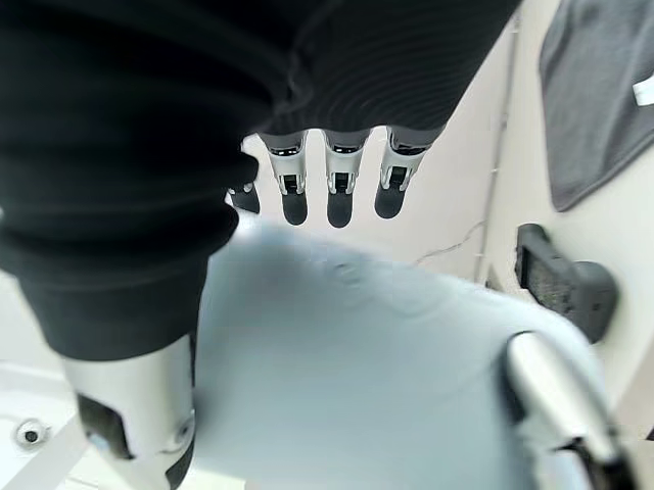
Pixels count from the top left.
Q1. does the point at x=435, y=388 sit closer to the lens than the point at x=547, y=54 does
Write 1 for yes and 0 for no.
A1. 1

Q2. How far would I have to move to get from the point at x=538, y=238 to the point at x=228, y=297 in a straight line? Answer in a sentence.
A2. The real-world distance between the point at x=538, y=238 and the point at x=228, y=297 is approximately 43.4cm.

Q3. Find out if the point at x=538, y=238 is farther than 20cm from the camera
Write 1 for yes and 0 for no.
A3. 1

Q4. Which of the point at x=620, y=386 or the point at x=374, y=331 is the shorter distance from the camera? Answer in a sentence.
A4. When the point at x=620, y=386 and the point at x=374, y=331 are compared by distance to the camera, the closer is the point at x=374, y=331.

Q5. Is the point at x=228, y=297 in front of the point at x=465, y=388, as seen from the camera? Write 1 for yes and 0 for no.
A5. 0

